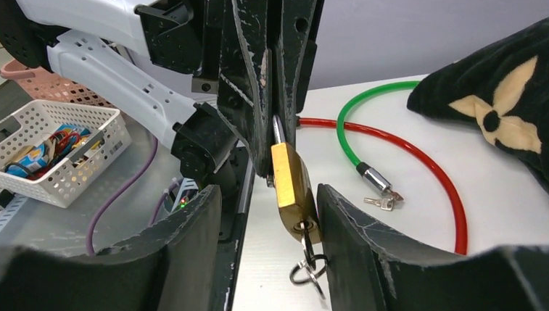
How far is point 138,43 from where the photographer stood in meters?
0.312

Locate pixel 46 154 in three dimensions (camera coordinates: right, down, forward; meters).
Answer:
(-0.466, -0.001, 0.630)

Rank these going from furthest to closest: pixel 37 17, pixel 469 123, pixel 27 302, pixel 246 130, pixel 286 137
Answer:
pixel 469 123 → pixel 37 17 → pixel 246 130 → pixel 286 137 → pixel 27 302

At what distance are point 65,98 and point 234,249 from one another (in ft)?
2.029

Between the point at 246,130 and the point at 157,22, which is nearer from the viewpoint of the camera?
the point at 246,130

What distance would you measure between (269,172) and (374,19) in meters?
0.581

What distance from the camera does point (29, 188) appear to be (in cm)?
54.8

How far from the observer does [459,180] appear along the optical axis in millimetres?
441

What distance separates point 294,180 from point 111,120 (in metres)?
0.601

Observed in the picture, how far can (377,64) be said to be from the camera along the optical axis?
26.85 inches

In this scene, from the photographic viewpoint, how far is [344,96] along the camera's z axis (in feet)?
2.130

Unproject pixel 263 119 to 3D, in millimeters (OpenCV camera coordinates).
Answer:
(-5, -17, 150)

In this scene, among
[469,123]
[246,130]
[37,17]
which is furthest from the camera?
[469,123]

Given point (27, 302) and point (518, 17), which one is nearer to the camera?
point (27, 302)

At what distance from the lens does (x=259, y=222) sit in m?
0.463

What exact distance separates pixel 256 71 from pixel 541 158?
404mm

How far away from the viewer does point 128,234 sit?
497mm

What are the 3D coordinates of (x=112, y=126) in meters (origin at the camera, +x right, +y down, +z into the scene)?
(-0.326, -0.058, 0.623)

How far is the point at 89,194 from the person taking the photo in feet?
1.934

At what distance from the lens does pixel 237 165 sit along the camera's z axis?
1.791 ft

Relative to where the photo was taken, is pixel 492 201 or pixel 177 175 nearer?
pixel 492 201

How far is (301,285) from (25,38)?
44.3cm

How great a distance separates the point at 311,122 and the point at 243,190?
19.2 cm
